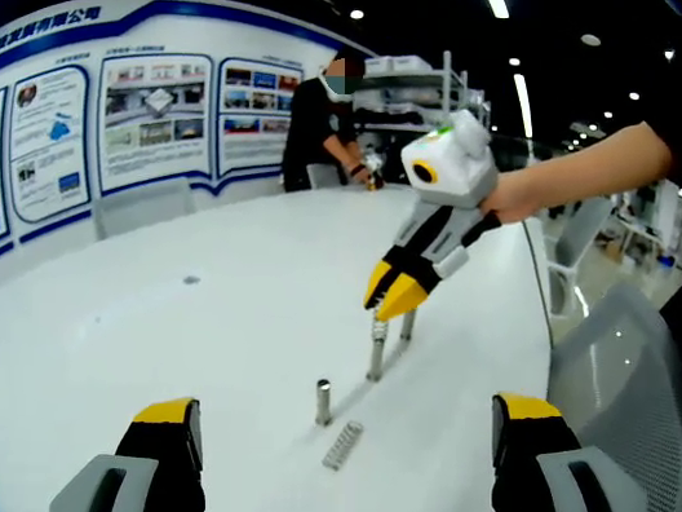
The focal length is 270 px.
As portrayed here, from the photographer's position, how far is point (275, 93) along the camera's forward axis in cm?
227.3

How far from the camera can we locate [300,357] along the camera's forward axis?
31.9cm

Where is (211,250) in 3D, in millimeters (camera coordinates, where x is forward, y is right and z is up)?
(632, -324, 18)

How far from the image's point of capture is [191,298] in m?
0.424

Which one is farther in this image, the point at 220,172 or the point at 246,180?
the point at 246,180

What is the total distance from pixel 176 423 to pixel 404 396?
10.02 inches

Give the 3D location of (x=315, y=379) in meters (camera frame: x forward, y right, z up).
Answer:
(0.287, -0.029, -0.139)

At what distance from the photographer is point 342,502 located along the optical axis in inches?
6.09

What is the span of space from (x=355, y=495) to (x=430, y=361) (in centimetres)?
19.8

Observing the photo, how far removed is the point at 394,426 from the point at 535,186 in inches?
11.14

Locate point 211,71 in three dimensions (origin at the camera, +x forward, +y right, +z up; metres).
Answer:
(1.709, -1.066, 1.547)

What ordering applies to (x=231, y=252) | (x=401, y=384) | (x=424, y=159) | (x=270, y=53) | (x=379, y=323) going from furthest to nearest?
1. (x=270, y=53)
2. (x=231, y=252)
3. (x=401, y=384)
4. (x=379, y=323)
5. (x=424, y=159)

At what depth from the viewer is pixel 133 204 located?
0.806 metres

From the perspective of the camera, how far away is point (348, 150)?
150.8cm

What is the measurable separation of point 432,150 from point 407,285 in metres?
0.118

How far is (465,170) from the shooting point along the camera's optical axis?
8.16 inches

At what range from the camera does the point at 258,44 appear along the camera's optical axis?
1.906 m

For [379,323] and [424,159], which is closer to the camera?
[424,159]

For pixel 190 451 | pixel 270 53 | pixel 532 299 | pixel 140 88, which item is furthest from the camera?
pixel 270 53

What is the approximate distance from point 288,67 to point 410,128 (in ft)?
4.476

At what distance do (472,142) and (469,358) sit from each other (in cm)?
26.9

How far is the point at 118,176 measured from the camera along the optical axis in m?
1.437

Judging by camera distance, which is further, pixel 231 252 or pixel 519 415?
pixel 231 252
